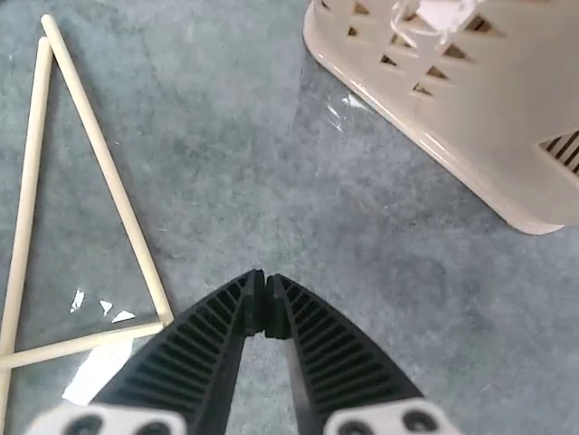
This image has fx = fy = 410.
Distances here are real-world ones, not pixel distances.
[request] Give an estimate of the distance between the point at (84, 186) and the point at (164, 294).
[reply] approx. 5.8 cm
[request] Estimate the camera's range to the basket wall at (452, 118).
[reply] approx. 14.6 cm
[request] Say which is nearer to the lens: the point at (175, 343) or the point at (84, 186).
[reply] the point at (175, 343)
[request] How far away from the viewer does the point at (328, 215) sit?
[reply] approx. 17.8 cm
